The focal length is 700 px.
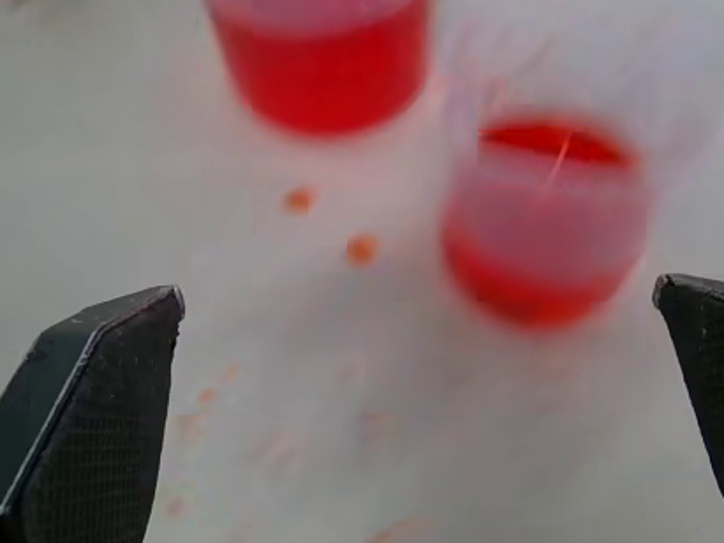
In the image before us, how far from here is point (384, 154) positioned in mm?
279

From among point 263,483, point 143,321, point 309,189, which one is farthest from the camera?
point 309,189

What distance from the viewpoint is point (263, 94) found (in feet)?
0.877

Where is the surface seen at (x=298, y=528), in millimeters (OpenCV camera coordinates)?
(-19, 78, 210)

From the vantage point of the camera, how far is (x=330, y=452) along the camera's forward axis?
221 millimetres

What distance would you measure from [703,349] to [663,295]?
0.012 metres

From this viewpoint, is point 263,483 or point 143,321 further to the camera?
point 263,483

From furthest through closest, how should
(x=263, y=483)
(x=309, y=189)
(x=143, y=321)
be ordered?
1. (x=309, y=189)
2. (x=263, y=483)
3. (x=143, y=321)

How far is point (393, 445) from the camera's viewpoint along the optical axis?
220 millimetres

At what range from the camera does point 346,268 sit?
254 millimetres

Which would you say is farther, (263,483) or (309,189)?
(309,189)

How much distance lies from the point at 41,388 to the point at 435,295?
0.189 meters

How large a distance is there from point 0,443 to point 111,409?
1.3 cm

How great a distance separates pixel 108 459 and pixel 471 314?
18.1 centimetres

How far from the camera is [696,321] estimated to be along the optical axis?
0.093 metres

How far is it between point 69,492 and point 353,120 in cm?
22.8

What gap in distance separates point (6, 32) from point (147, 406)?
0.303 m

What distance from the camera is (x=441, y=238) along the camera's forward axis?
0.848 ft

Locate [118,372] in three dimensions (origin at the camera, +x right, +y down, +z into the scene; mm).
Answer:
(-27, 11, 76)

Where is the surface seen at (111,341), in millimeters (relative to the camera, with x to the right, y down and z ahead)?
(-28, 8, 76)

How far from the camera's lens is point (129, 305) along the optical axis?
3.54 inches

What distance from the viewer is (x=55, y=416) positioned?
6.4 cm
